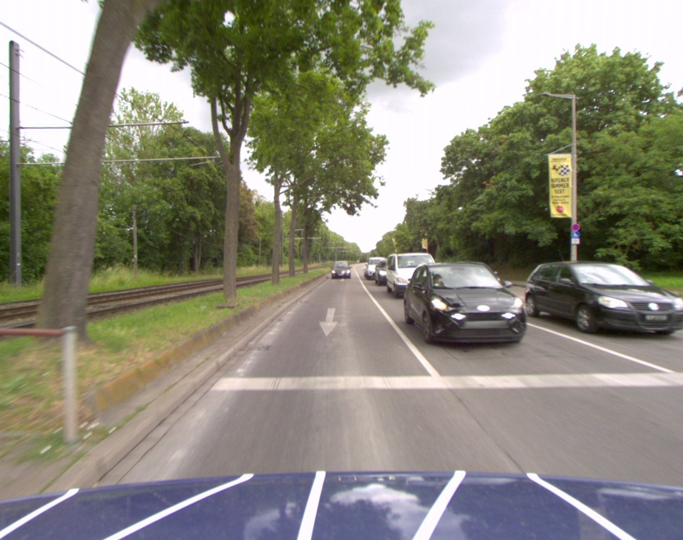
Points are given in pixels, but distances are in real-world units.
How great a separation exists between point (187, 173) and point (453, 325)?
3163 centimetres

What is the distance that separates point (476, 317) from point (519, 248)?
33.1 m

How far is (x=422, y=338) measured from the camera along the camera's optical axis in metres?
7.80

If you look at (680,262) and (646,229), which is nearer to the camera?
(646,229)

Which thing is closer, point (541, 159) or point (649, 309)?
point (649, 309)

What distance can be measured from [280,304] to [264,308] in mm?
2445

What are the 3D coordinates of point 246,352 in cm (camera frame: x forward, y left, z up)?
(767, 182, -154)

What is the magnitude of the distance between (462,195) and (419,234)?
27809mm

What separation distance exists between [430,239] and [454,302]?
7089 centimetres

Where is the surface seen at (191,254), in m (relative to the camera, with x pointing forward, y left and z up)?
(39.83, 14.93, 1.51)

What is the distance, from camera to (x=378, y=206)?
31.0 m

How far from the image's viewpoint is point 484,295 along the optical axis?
7.46m

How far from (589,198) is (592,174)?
281 inches

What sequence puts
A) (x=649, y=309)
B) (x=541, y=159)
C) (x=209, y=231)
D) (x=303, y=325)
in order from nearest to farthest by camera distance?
(x=649, y=309)
(x=303, y=325)
(x=541, y=159)
(x=209, y=231)

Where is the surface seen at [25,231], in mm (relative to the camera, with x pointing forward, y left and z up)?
(19737, 15816, 1926)

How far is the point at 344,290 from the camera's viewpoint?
21963 millimetres

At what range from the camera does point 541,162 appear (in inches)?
1030

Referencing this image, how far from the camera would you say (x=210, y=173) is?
35.9m

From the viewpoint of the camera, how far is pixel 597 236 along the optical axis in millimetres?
27746

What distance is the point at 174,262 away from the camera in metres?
36.9

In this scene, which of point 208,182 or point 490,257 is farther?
point 490,257

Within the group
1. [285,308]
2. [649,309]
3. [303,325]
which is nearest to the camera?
[649,309]

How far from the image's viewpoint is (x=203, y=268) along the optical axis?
140 ft
